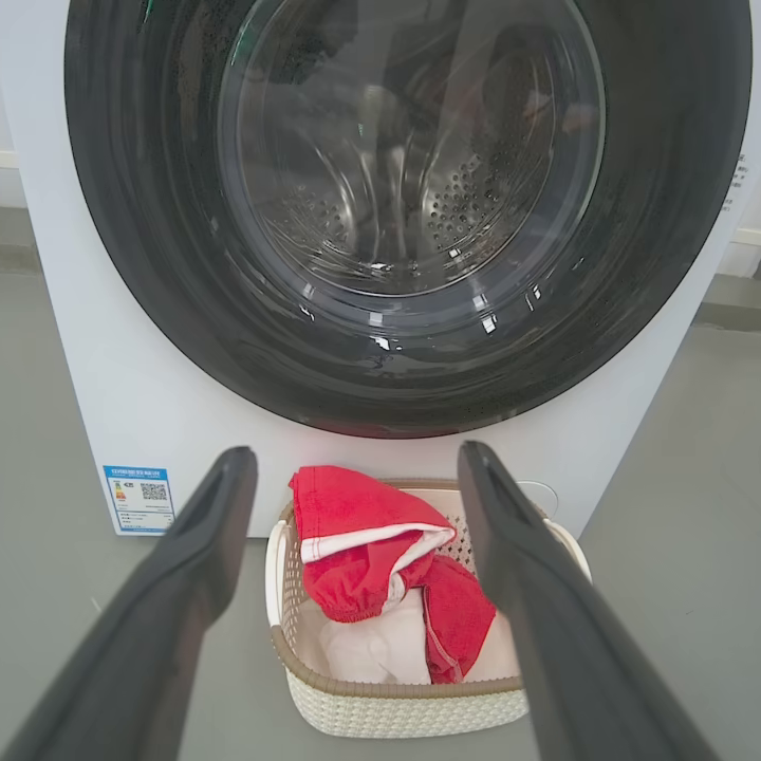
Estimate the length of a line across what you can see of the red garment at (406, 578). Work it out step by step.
Actual size ≈ 23.2 cm
Opposite edges: (295, 510), (487, 627)
Apparent size = √((487 − 295)² + (627 − 510)²) = 225 px
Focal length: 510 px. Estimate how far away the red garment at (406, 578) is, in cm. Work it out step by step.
Depth = focal length × actual size ÷ apparent size = 510 × 23.2 ÷ 225 = 52.6 cm
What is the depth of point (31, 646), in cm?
48.3
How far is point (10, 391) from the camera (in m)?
0.736
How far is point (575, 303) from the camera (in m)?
0.471
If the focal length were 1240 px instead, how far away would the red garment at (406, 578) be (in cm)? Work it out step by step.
Depth = focal length × actual size ÷ apparent size = 1240 × 23.2 ÷ 225 = 127.9 cm
